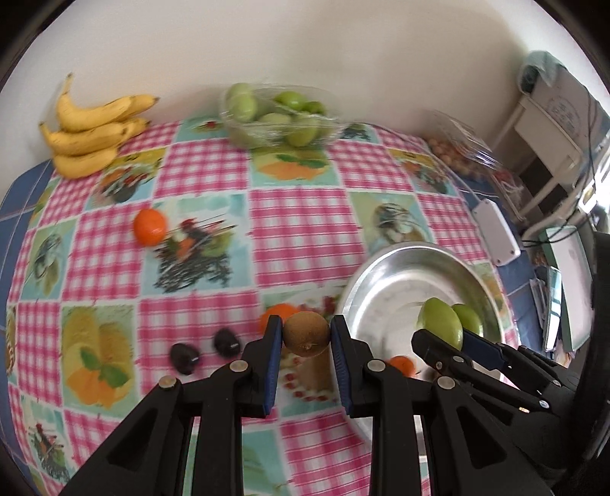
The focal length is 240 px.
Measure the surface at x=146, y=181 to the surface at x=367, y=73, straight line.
411 mm
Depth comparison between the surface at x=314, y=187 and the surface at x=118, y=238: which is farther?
the surface at x=314, y=187
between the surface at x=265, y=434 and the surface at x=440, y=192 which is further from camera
the surface at x=440, y=192
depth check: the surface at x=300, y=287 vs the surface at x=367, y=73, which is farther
the surface at x=367, y=73
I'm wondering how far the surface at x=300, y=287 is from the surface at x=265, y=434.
142 mm
